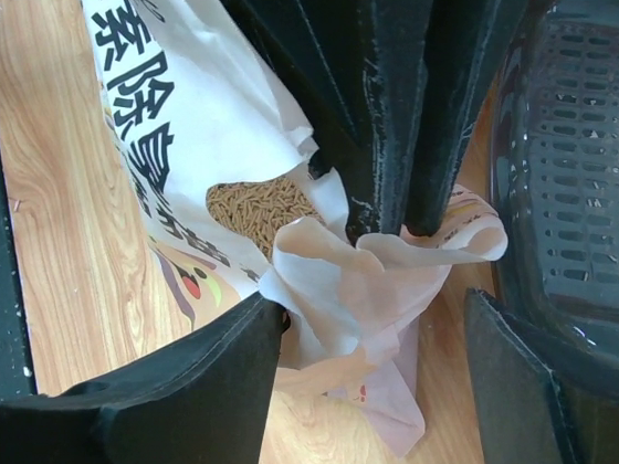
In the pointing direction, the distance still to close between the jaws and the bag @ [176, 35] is 3.2 centimetres.
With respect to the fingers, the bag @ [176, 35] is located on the left.
